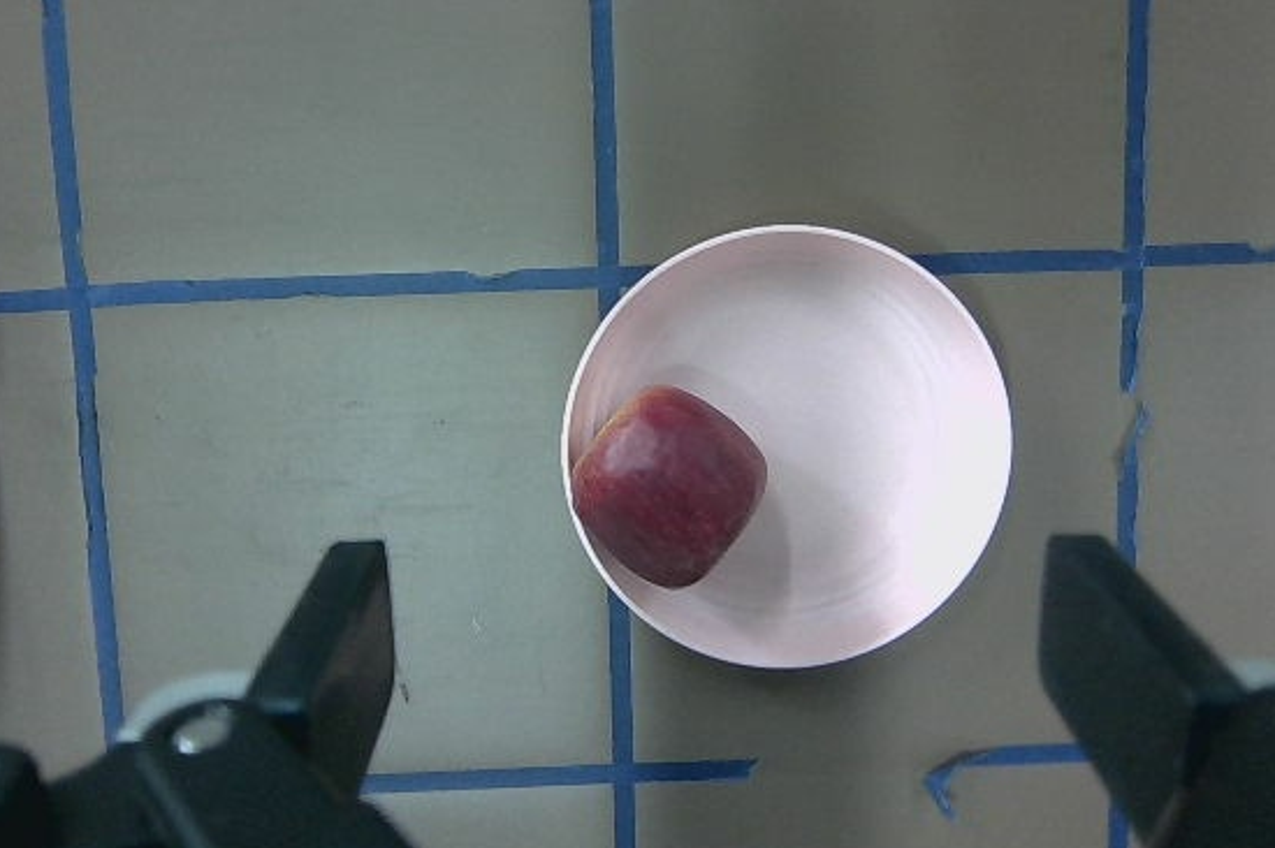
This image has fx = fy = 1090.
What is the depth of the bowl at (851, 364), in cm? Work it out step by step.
True size ≈ 19.6 cm
Edge pixels: (562, 446), (1009, 446)
Size in the image = 1009 - 562 = 447 px
Depth = focal length · true size / size in the image = 1090 · 19.6 / 447 = 47.8 cm
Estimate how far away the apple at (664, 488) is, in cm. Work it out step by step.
True size ≈ 7.1 cm
Edge pixels: (615, 554), (721, 414)
Size in the image = √((721 - 615)² + (554 - 414)²) = 176 px
Depth = focal length · true size / size in the image = 1090 · 7.1 / 176 = 44.0 cm
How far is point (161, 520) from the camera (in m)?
0.50
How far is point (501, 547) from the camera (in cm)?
50.4
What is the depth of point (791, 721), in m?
0.52
